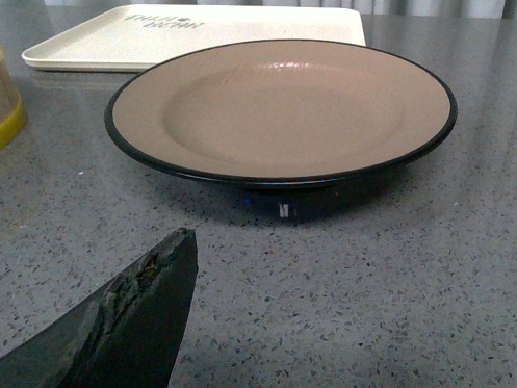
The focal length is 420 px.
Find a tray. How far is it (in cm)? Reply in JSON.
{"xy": [132, 36], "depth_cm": 54.9}
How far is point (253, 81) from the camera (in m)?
0.35
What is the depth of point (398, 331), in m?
0.18
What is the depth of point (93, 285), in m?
0.20
